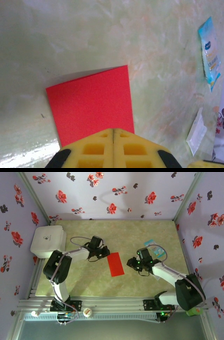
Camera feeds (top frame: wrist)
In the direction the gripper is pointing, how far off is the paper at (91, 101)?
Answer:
Still 46 mm.
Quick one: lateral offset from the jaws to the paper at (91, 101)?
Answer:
It comes to 23 mm to the left.
